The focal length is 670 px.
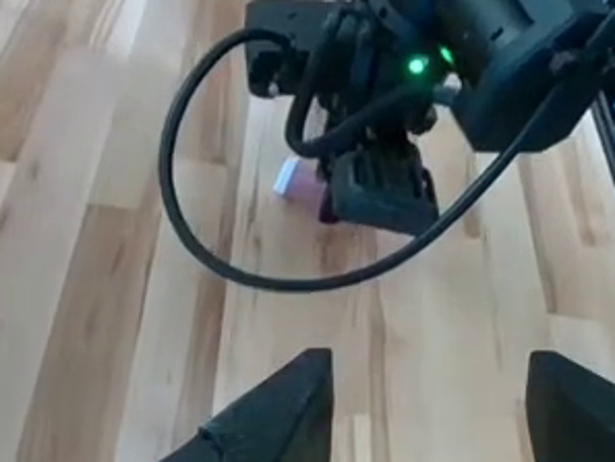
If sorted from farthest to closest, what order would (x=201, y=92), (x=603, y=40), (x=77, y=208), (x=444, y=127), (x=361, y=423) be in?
(x=444, y=127) → (x=201, y=92) → (x=77, y=208) → (x=361, y=423) → (x=603, y=40)

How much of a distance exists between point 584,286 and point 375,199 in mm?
232

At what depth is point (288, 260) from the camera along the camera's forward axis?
16.84 inches

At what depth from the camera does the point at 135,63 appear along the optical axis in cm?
50.1

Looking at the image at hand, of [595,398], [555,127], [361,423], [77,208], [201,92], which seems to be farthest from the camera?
[201,92]

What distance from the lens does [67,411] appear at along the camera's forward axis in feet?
1.12

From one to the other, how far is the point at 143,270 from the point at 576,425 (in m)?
0.34

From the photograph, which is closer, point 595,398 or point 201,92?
point 595,398

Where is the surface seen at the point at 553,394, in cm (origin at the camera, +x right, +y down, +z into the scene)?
(3.3, 2.2, 8.7)

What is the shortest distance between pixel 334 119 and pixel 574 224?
0.850ft

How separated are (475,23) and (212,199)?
0.691 feet

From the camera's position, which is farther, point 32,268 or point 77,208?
point 77,208

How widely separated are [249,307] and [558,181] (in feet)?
0.96

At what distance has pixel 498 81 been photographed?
287 mm

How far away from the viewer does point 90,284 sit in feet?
1.27

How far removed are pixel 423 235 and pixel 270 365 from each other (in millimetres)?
118

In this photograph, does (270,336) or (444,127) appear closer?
(270,336)

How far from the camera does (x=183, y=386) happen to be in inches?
14.26

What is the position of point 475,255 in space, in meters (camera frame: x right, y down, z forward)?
(0.120, 0.018, 0.468)

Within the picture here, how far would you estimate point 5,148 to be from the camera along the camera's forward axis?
0.43 metres

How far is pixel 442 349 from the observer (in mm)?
414

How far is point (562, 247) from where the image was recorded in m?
0.49

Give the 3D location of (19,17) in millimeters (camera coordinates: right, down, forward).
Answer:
(-200, -149, 501)
